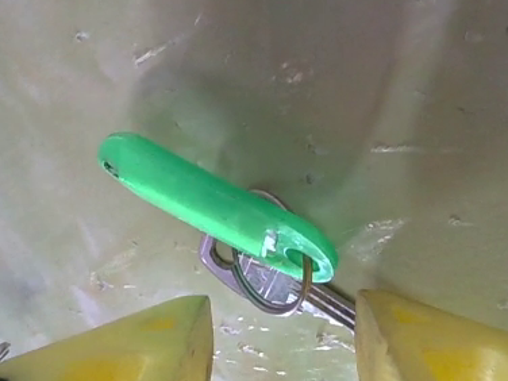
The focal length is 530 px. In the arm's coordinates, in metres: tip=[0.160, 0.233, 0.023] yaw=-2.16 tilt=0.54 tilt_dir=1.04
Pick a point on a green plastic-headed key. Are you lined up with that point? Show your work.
Green plastic-headed key: at (216, 207)
Going straight down, the gripper lands at: (305, 289)
Offset right in the image: about -0.012 m
Offset up in the image: about 0.020 m
Image right, in the arm's axes = (cos(yaw), sin(yaw)) = (cos(-2.16), sin(-2.16)) = (-0.556, -0.831)
Image up, in the arm's axes = (-sin(yaw), cos(yaw)) = (0.831, -0.556)
Move = offset right * image right + offset up * image up = -0.012 * (-0.556, -0.831) + 0.020 * (0.831, -0.556) = (0.023, -0.001) m
New position = tip + move = (0.160, 0.233) + (0.023, -0.001) = (0.183, 0.232) m
Distance to move = sqrt(0.023^2 + (-0.001)^2) = 0.023 m
Lined up (within 0.02 m)? 0.023 >= 0.02, so no
